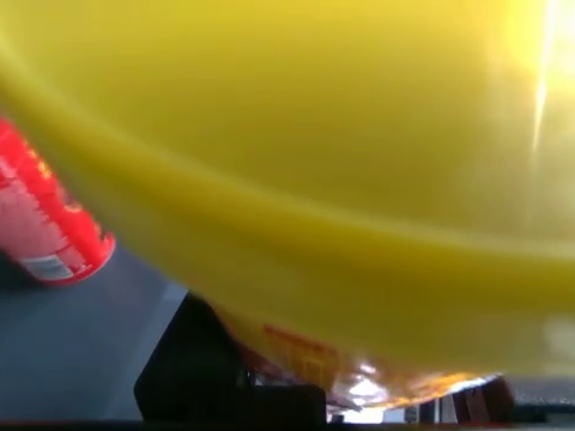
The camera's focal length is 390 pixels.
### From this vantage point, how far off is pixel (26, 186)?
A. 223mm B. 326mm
A

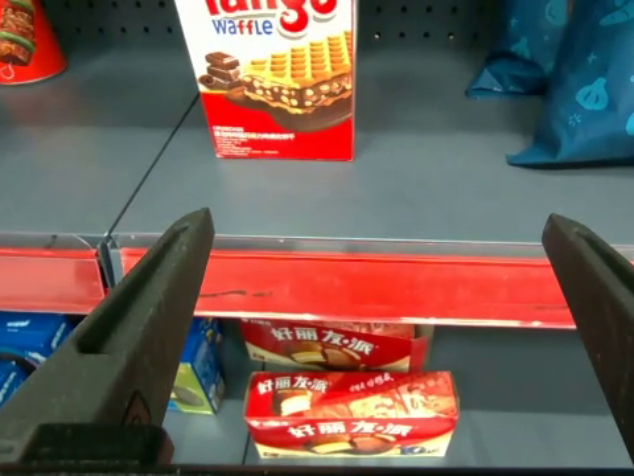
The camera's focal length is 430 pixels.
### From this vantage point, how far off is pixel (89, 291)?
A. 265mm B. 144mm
A

